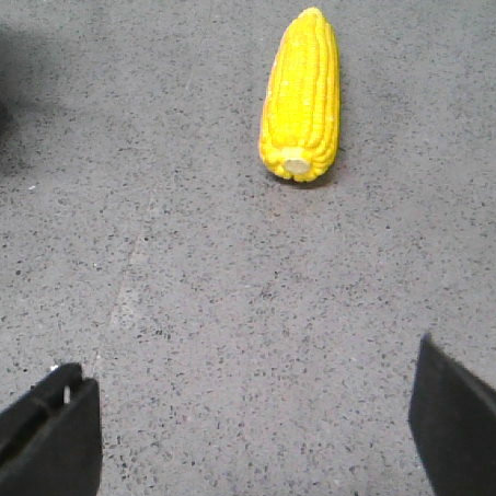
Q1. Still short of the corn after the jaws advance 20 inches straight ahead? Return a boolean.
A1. False

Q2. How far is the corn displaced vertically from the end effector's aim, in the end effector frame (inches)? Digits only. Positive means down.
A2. -1.0

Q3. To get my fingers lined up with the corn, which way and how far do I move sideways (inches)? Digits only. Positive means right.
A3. +1.3

